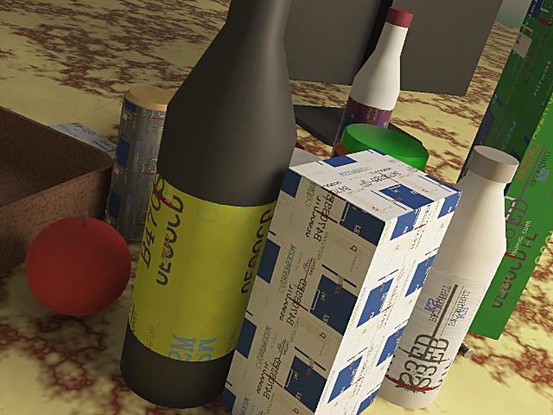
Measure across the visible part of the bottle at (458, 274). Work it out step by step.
Physical span ≈ 19.6 cm
Edge pixels: (409, 407), (504, 152)
Span in the image = sqrt((504 - 409)^2 + (407 - 152)^2) = 272 px
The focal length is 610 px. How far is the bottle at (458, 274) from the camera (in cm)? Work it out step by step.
Distance = focal length * physical span / span in the image = 610 * 19.6 / 272 = 44.0 cm
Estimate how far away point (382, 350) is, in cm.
40.0
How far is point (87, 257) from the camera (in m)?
0.415
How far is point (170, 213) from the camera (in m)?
0.340
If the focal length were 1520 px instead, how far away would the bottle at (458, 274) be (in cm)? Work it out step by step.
Distance = focal length * physical span / span in the image = 1520 * 19.6 / 272 = 109.5 cm
